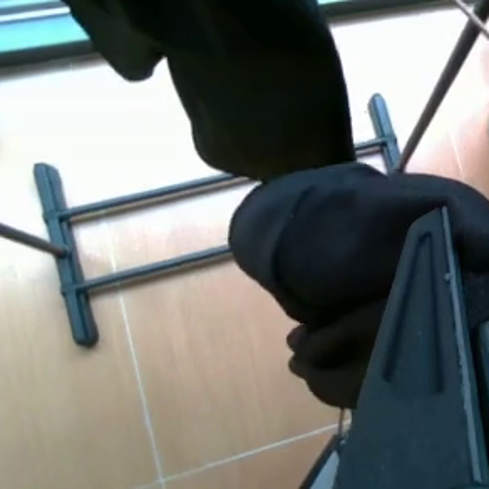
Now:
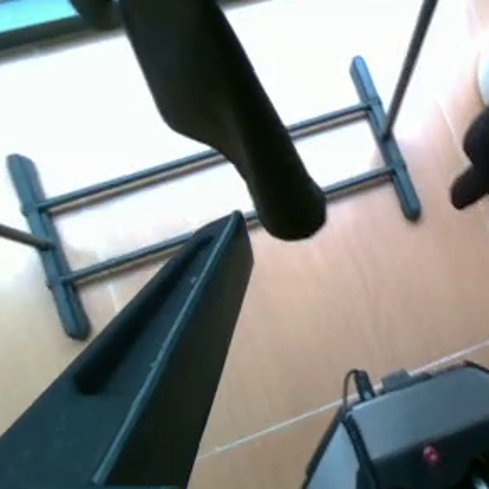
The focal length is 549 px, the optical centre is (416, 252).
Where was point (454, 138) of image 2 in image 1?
[462, 180]
